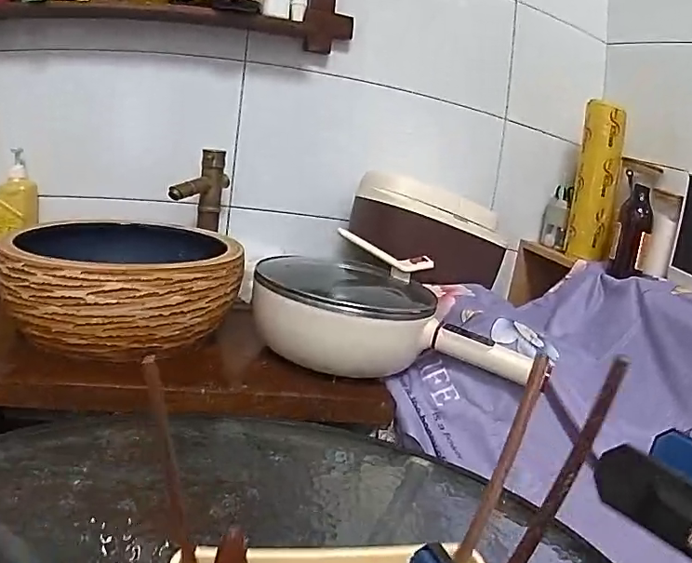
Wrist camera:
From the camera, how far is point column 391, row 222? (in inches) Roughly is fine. 39
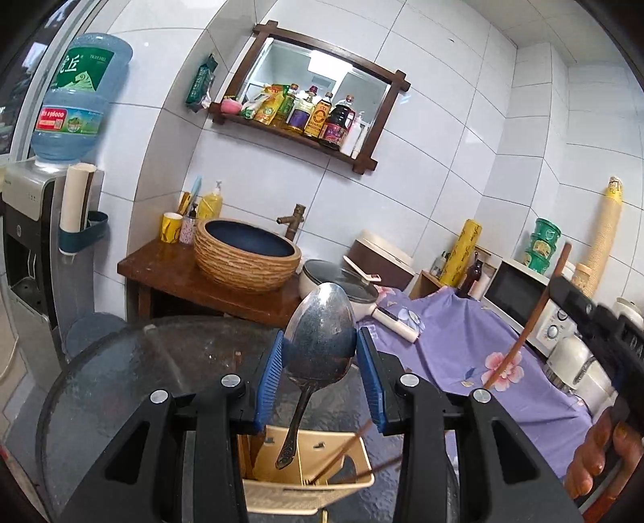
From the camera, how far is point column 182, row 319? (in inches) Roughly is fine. 21
